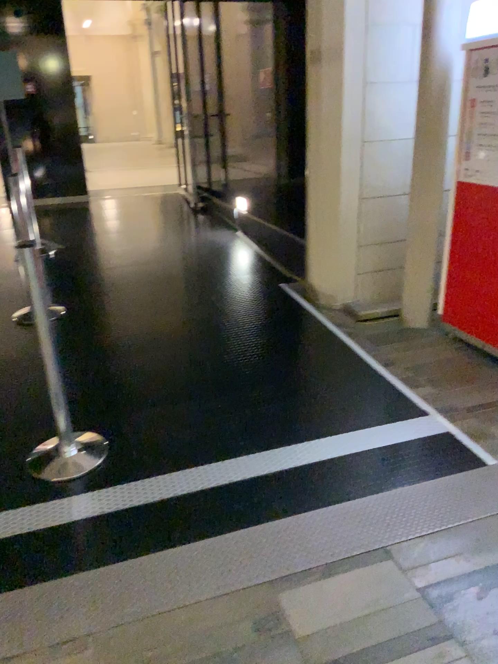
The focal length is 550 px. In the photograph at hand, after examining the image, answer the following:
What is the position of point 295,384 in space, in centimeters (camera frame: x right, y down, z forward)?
(27, 33, 310)

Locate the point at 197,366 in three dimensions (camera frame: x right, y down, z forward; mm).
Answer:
(-304, 246, 3299)

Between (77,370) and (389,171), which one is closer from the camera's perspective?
(77,370)

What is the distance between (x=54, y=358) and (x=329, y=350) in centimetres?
170

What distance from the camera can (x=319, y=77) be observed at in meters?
3.95

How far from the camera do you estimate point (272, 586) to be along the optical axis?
187 cm

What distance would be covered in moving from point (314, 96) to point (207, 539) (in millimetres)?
3238

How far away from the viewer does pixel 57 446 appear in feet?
8.41

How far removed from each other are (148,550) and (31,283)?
3.74 ft

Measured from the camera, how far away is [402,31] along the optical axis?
3807mm

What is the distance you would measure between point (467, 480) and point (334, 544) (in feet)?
2.26

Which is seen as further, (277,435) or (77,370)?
(77,370)

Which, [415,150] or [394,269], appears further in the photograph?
[394,269]

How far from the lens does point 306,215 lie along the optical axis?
4.42m

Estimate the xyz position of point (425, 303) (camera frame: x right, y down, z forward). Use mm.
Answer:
(1312, -157, 4070)

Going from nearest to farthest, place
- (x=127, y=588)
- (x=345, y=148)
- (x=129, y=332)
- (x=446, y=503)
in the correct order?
(x=127, y=588), (x=446, y=503), (x=129, y=332), (x=345, y=148)

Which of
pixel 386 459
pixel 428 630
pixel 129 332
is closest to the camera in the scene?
pixel 428 630

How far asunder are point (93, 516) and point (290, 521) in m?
0.78

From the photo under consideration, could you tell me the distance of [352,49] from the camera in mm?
3764

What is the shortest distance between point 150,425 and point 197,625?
1.17 meters

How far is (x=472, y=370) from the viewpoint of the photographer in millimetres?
3291

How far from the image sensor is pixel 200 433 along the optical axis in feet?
8.87

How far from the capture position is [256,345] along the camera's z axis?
3.52 m
